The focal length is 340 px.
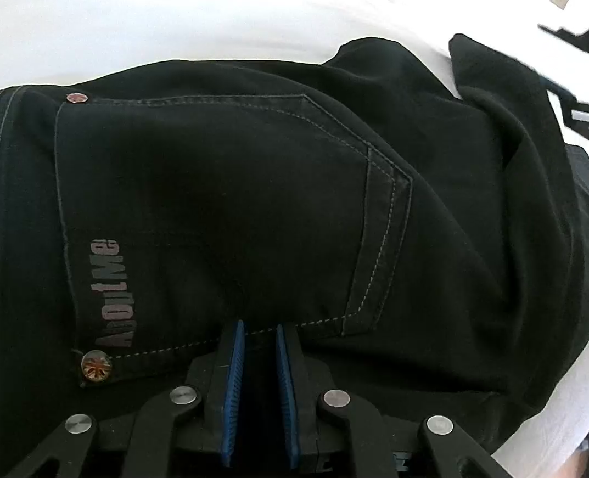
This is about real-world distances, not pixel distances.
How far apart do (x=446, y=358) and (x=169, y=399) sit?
0.121 m

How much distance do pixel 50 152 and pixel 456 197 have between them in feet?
0.687

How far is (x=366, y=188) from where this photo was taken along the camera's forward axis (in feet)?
0.485

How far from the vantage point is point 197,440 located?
64 mm

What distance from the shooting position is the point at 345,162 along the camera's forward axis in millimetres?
149

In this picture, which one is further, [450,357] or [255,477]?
[450,357]

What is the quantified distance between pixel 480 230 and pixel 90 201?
194 mm

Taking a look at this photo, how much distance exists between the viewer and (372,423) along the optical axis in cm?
6.9

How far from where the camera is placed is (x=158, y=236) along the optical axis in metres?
0.118

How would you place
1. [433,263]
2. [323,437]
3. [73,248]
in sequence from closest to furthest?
[323,437] → [73,248] → [433,263]

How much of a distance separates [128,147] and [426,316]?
144mm

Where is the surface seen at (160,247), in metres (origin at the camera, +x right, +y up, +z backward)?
(-0.049, -0.003, -0.118)

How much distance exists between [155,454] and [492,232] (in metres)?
0.194

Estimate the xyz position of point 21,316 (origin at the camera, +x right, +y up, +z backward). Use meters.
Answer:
(-0.097, -0.027, -0.090)

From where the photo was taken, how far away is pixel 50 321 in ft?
0.317

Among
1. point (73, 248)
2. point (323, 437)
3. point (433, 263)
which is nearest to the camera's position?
point (323, 437)

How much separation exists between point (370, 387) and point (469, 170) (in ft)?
0.479

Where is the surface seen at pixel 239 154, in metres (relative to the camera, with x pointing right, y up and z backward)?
(-0.021, 0.032, -0.127)

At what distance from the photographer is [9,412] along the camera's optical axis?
0.243ft

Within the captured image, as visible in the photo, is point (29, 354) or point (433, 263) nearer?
point (29, 354)

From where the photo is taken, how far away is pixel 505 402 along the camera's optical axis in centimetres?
13.5

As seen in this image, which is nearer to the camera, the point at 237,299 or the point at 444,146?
the point at 237,299

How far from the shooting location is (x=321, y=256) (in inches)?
5.30
